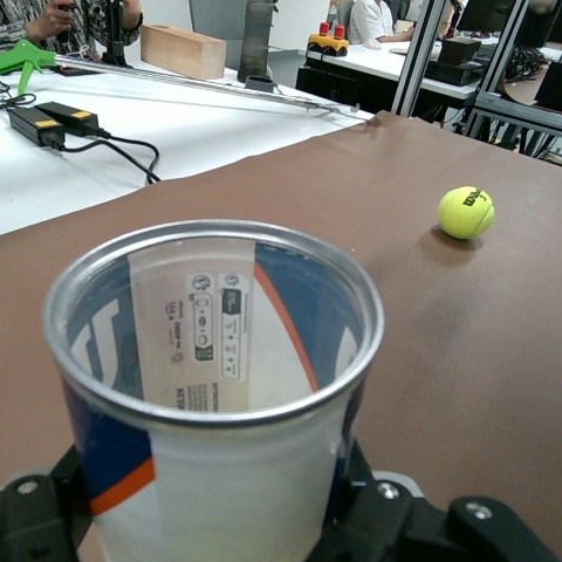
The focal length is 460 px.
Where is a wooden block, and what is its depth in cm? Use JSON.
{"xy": [194, 55], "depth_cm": 117.3}
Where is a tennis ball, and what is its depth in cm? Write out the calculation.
Location: (465, 207)
Opposite edges: (465, 186), (465, 238)
Size in pixels = 238 − 186 = 52 px
Physical size ≈ 6.8 cm
Depth = focal length × physical size ÷ size in pixels = 460 × 6.8 ÷ 52 = 60.2 cm
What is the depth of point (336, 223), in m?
0.60
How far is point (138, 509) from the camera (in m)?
0.11
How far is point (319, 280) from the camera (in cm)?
14.8
